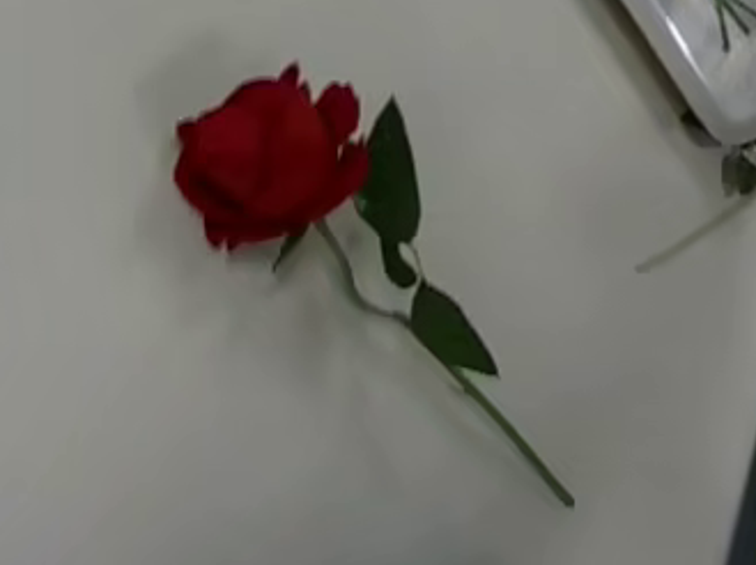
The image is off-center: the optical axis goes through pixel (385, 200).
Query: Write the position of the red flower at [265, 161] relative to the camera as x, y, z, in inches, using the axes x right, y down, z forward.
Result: [-2.1, -0.7, 15.6]
